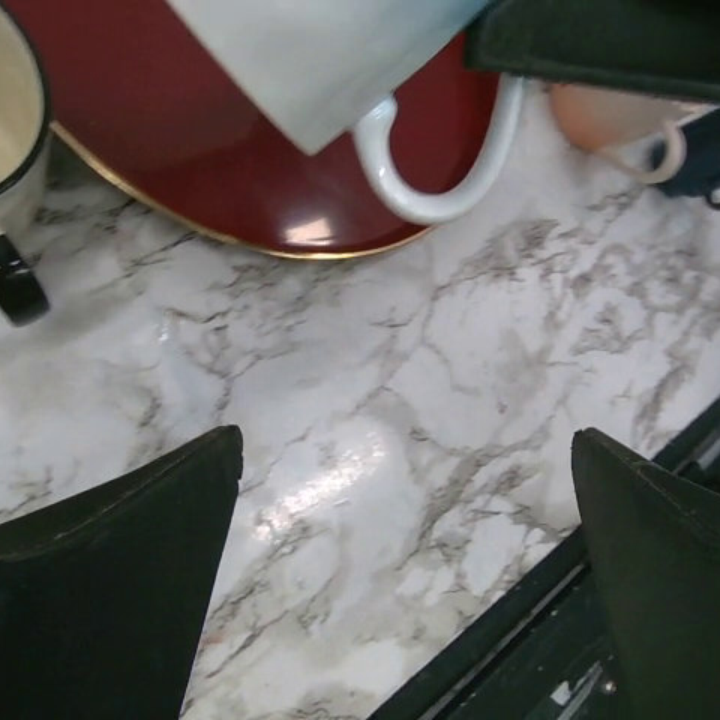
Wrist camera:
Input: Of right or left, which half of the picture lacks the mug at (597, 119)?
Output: left
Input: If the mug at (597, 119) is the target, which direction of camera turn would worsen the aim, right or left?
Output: left
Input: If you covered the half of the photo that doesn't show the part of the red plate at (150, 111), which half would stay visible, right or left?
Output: left
